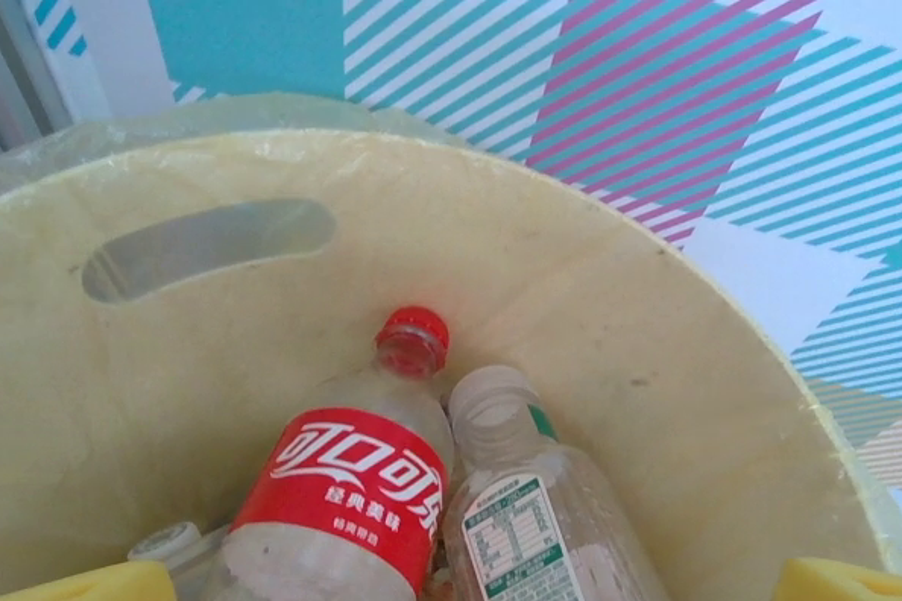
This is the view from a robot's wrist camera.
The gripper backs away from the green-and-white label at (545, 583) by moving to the left.
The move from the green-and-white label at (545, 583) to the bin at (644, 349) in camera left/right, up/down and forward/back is 1.6 inches right, 2.7 inches up and 1.6 inches forward.
